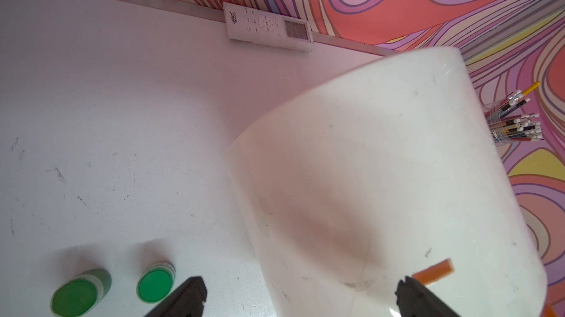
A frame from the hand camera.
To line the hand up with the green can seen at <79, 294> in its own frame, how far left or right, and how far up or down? To line the gripper up with the green can seen at <79, 294> in its own frame, it should move 207 millimetres left and 96 millimetres down.
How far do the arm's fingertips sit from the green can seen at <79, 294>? About 237 millimetres from the green can seen at <79, 294>.
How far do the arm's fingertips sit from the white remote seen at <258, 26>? About 371 millimetres from the white remote seen at <258, 26>.
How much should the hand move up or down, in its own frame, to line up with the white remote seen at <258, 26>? The gripper's vertical error to the white remote seen at <258, 26>, expressed in its own frame, is 133 millimetres up.
